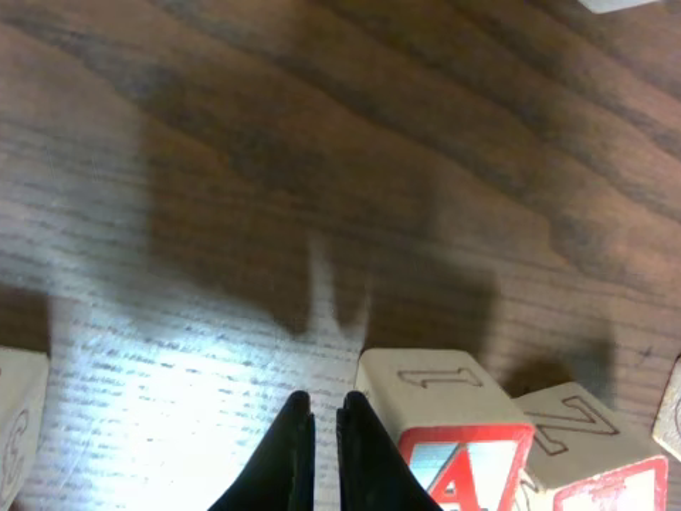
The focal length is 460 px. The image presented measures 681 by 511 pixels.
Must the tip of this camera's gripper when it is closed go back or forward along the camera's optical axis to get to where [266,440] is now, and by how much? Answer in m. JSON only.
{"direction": "back", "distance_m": 0.024}

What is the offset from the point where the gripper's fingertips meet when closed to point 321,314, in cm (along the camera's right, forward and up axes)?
(0.0, 1.4, 2.0)

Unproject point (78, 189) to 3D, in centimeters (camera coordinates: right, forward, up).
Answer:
(-5.2, 8.9, 1.3)

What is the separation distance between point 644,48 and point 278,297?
100mm

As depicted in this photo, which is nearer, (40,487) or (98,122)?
(98,122)

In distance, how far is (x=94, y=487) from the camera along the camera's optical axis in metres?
0.111

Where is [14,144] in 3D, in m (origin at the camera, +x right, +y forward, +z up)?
(-0.062, 0.084, 0.021)

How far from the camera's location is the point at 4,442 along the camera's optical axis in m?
0.080

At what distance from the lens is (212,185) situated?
9.4 cm

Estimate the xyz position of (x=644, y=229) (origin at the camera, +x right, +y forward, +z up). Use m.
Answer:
(0.079, 0.122, 0.007)

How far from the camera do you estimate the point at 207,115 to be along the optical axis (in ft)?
0.295

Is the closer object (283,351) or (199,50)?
(199,50)

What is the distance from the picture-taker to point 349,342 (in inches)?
4.46

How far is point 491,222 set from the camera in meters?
0.111

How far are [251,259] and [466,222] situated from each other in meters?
0.051

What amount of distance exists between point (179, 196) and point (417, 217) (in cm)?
5.3

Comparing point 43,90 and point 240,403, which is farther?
point 240,403

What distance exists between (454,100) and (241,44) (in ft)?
0.150

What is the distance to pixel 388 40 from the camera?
93 millimetres

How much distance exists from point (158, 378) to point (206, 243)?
35mm

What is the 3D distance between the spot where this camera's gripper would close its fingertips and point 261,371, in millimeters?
22

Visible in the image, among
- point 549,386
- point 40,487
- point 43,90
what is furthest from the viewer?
point 549,386

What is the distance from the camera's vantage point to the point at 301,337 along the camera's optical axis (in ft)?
0.361

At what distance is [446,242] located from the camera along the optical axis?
0.110m

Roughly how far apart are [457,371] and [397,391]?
19mm

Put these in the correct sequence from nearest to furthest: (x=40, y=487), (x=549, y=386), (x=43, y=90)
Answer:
(x=43, y=90)
(x=40, y=487)
(x=549, y=386)

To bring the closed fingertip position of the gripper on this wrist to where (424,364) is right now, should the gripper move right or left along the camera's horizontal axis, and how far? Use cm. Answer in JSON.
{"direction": "right", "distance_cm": 2.5}
